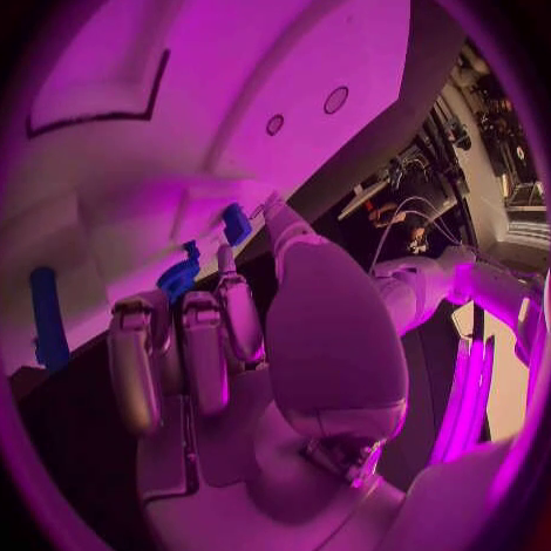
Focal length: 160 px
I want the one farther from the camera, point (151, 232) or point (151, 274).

point (151, 274)

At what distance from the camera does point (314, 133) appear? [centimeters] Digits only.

11.0

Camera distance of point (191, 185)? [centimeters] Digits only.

8.8

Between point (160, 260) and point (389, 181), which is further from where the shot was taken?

point (389, 181)

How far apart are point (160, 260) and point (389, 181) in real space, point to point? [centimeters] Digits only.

161.6

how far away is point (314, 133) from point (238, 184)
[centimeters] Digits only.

7.3

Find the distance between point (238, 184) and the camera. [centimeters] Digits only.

11.6

